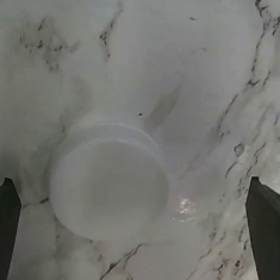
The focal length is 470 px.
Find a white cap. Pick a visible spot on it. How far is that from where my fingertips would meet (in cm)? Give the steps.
Where the fingertips would meet: pixel (130, 195), depth ≈ 14.9 cm
White cap: pixel (105, 180), depth ≈ 14.7 cm
Ahead = object depth - fingertip depth = 14.7 - 14.9 = -0.2 cm
Right of the fingertips ≈ -0.8 cm
Down from the fingertips ≈ -0.5 cm
Distance = sqrt(ahead^2 + right^2 + down^2) = sqrt((-0.2)^2 + (-0.8)^2 + (-0.5)^2) = 1.0 cm
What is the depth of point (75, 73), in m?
0.142
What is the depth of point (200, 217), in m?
0.172
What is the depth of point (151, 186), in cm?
15.1
